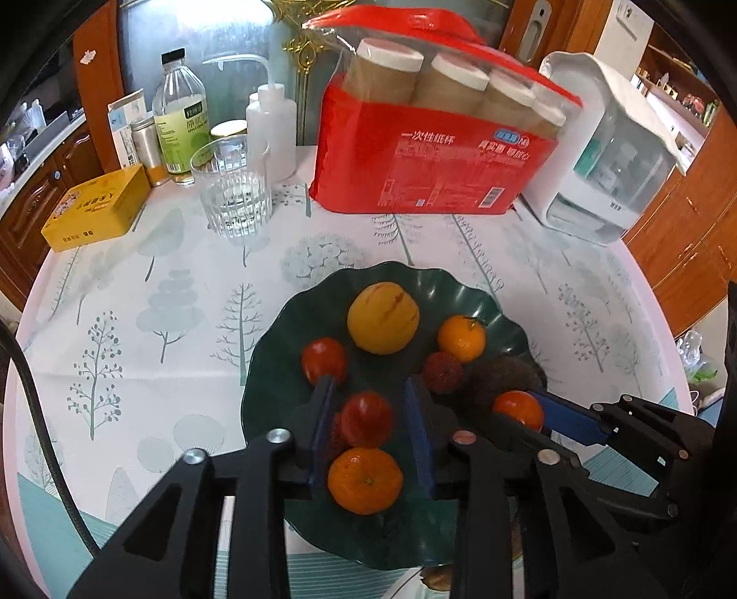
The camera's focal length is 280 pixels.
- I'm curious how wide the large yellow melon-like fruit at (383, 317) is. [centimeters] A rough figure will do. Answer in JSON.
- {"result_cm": 5}
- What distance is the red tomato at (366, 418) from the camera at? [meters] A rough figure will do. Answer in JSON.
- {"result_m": 0.16}
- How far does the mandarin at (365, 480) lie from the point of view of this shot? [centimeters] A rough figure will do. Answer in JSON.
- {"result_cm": 14}
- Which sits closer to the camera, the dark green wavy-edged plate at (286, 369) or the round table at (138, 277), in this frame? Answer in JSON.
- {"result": "dark green wavy-edged plate"}
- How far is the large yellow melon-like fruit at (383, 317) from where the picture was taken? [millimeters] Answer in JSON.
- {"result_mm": 187}
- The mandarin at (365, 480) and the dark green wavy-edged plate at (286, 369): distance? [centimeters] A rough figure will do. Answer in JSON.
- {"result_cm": 9}
